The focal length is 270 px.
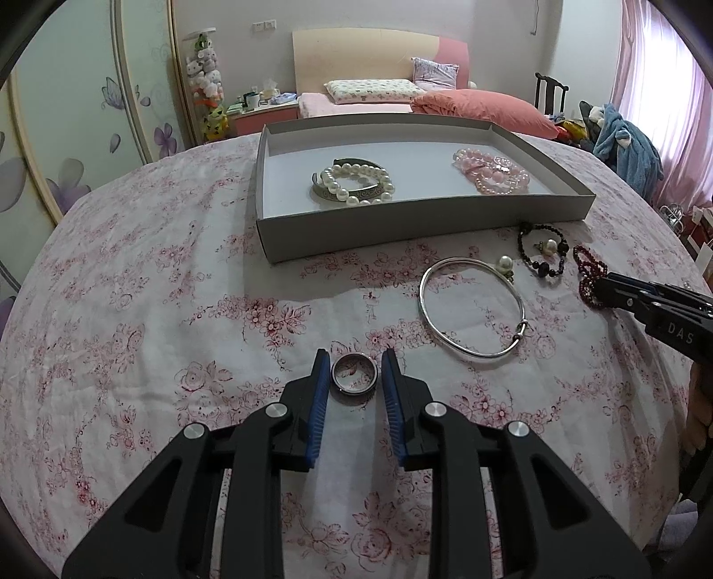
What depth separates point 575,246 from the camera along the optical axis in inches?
7.56

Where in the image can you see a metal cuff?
(356, 182)

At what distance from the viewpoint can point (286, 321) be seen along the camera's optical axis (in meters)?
0.144

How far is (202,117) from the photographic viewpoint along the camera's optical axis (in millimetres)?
1526

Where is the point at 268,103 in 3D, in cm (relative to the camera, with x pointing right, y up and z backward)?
(-61.8, 131.0, -154.7)

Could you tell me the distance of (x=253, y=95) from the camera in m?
1.506

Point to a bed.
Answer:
(401, 103)

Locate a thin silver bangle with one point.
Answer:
[422,293]

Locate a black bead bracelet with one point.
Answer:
(541,267)

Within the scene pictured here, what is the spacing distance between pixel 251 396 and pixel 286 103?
1992mm

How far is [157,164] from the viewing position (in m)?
0.315

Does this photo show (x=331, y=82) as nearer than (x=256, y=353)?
No

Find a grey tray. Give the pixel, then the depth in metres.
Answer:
[424, 222], 0.175 metres

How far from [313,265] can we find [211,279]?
0.068 m

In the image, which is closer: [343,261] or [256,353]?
[256,353]

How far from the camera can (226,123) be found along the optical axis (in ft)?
5.123

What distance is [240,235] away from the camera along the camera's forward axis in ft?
0.624

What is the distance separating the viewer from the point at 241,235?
189mm

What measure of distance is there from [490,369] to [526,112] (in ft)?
5.025

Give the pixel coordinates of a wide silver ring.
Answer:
[354, 377]

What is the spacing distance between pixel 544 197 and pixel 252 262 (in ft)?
0.762

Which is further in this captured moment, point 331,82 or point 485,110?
point 331,82

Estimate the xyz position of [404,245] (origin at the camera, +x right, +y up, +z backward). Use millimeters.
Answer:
(33, 30, -183)
